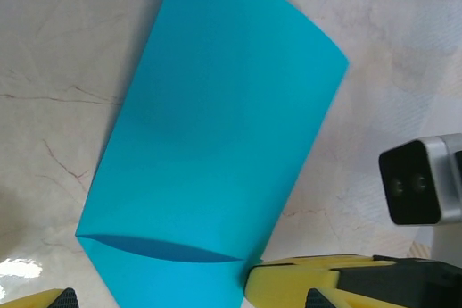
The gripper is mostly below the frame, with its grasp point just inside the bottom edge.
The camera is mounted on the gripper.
From the current fingertip position, the blue paper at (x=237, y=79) is reached by moving 1.9 centimeters to the right, 4.6 centimeters up and 7.0 centimeters forward.
